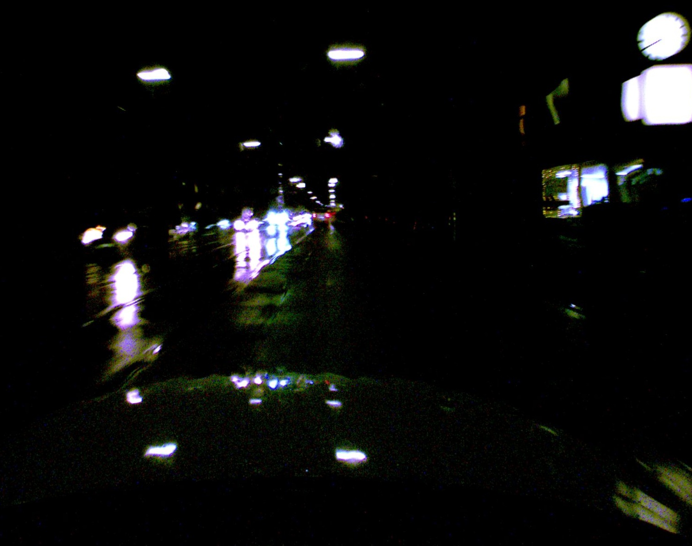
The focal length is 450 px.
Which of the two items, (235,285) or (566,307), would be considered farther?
(235,285)

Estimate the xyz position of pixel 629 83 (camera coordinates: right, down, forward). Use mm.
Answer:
(5521, -3755, 9456)

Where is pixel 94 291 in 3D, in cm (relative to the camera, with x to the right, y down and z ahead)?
(-521, 43, 861)

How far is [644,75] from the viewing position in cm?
920

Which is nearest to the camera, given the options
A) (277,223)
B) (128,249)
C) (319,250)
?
(128,249)

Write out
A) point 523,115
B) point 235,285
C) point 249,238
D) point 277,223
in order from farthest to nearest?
point 277,223, point 249,238, point 523,115, point 235,285

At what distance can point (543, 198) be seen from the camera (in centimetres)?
2405

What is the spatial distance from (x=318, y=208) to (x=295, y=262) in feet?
140

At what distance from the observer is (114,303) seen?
7348mm

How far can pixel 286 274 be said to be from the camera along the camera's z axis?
37.2 feet

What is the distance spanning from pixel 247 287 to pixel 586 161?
1712 cm

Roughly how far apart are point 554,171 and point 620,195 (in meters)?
5.83

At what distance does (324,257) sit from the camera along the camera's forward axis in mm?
15732

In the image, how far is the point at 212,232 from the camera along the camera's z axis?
37.3 meters

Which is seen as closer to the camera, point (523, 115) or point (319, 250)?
point (319, 250)

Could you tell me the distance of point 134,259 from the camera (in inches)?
626

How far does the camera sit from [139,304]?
715cm

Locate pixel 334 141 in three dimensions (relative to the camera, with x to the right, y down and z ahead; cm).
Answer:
(-152, -1423, 4798)

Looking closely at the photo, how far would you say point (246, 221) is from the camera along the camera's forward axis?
37012 mm

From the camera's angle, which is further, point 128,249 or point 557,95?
point 557,95

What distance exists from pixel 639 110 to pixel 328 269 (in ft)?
24.9

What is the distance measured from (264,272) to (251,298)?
11.1 ft

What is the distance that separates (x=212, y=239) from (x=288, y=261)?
27765 millimetres
